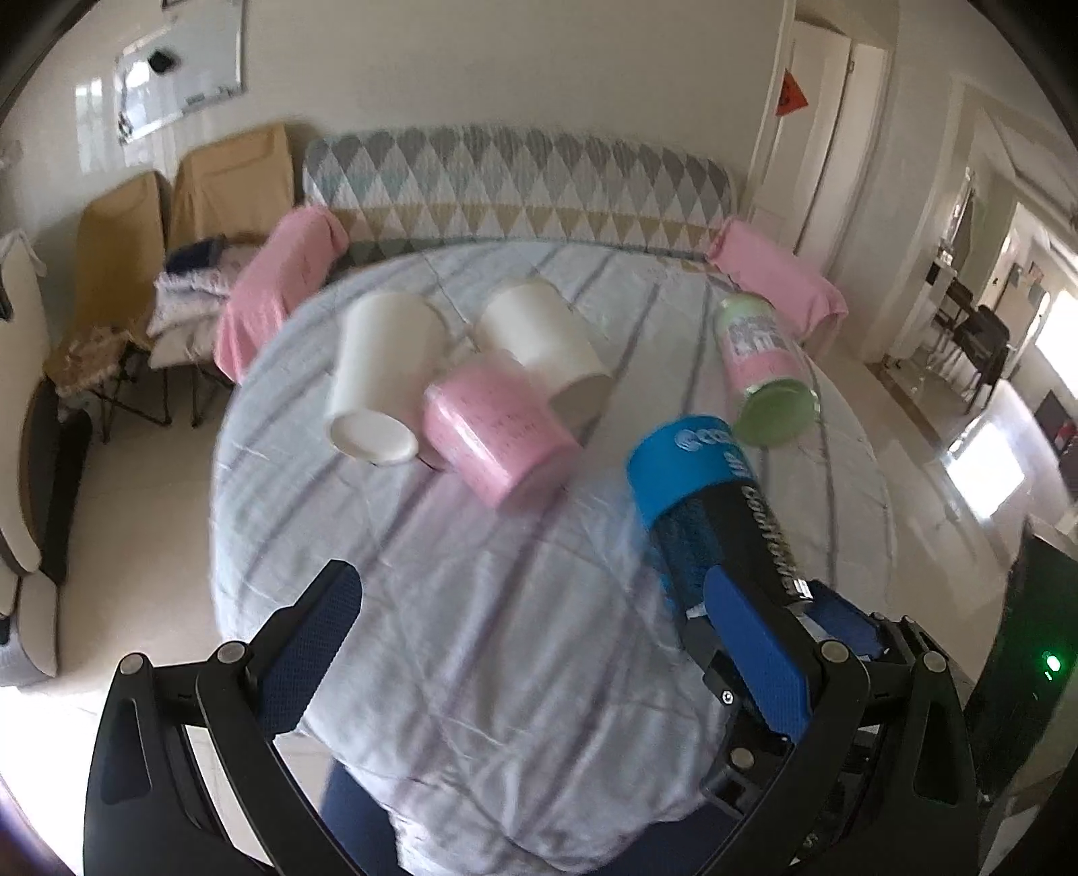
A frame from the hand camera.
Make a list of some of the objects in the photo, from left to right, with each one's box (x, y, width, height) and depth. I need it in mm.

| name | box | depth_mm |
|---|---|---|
| tan folding chair | [154, 123, 141, 304] | 923 |
| pink cloth | [214, 206, 135, 177] | 775 |
| patterned sofa | [303, 125, 433, 140] | 1059 |
| white cup | [327, 292, 122, 173] | 217 |
| pink cup | [424, 352, 157, 157] | 194 |
| white cup | [474, 279, 139, 150] | 247 |
| blue and black bottle | [627, 416, 185, 213] | 173 |
| pink cloth | [707, 219, 141, 136] | 1044 |

